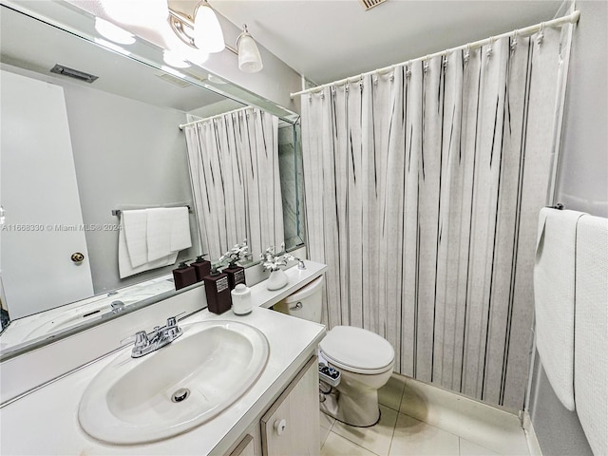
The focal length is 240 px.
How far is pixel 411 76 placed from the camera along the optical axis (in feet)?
4.55

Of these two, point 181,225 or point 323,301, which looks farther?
point 323,301

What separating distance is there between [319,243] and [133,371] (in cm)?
131

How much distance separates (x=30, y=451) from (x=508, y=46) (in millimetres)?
2176

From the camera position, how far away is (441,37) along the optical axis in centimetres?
140

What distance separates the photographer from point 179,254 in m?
1.06

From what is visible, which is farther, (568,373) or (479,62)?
(479,62)

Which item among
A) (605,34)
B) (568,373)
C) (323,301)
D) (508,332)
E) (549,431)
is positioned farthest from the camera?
(323,301)

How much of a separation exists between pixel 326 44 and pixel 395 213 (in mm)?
1102

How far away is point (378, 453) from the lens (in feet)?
4.17

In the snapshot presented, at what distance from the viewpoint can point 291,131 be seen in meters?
1.80

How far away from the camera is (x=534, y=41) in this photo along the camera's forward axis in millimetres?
1146

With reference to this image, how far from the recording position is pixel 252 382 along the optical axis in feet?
2.14

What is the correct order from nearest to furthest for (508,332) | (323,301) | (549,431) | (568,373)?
(568,373), (549,431), (508,332), (323,301)

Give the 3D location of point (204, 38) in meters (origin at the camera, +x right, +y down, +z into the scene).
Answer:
(-0.41, -0.78, 0.99)

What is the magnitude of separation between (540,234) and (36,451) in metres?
1.63

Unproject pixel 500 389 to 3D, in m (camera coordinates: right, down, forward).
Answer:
(1.15, 0.94, 1.42)

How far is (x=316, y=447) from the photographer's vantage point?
1.00m

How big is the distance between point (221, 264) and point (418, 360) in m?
1.42

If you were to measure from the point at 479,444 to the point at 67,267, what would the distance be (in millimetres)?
2032

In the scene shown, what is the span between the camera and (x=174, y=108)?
1.01 m

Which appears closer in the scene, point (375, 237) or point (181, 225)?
point (181, 225)

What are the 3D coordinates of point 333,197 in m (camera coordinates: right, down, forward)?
(0.21, -0.22, 1.74)
